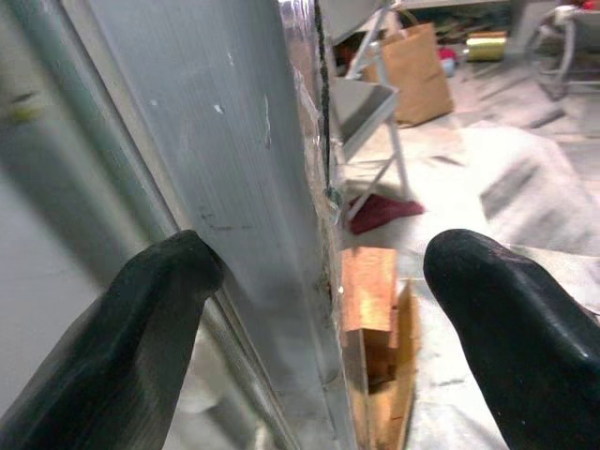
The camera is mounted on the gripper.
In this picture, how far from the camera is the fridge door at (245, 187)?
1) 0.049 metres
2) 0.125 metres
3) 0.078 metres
3)
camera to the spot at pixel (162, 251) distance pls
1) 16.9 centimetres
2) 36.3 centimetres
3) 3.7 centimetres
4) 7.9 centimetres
4)
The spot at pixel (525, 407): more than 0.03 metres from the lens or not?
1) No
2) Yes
2)
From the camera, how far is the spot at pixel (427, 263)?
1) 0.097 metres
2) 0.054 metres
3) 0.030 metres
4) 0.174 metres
1)
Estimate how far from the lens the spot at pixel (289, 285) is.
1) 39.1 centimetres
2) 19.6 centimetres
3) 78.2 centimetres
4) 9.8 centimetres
4)
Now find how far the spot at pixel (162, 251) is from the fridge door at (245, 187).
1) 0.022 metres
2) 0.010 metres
1)
